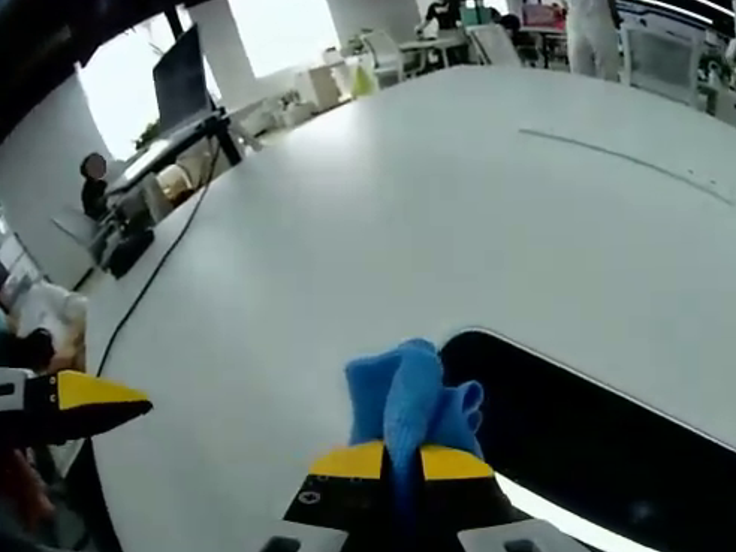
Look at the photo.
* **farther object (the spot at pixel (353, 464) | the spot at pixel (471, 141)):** The spot at pixel (471, 141).
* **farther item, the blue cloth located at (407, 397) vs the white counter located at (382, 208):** The white counter.
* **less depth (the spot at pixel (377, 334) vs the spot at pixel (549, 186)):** The spot at pixel (377, 334).
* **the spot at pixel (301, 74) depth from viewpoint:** 150 inches.
